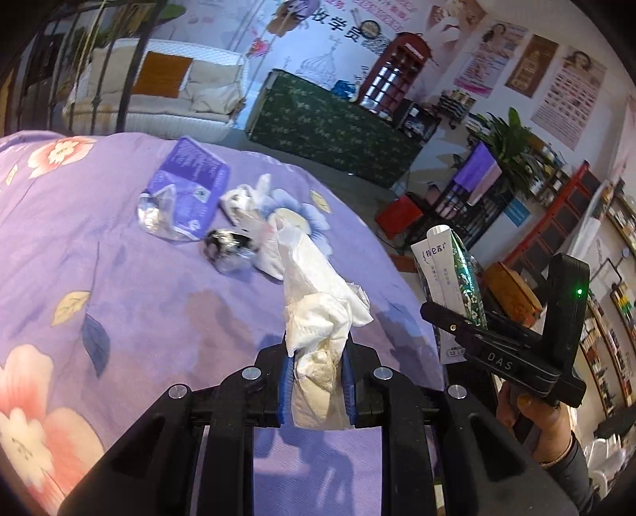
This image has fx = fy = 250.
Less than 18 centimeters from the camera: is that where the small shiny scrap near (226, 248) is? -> nope
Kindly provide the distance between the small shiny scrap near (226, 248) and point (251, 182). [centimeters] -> They're about 18.2 centimeters apart.
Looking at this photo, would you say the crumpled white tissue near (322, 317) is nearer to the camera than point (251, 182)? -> yep
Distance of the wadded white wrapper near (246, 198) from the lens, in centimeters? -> The camera is 30.9 centimeters from the wadded white wrapper near (246, 198).
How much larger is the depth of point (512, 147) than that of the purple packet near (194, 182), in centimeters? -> Something like 118.6 centimeters.
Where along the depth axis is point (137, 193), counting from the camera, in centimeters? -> I'd estimate 25.0 centimeters.
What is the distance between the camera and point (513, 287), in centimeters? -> 127.3 centimeters from the camera.
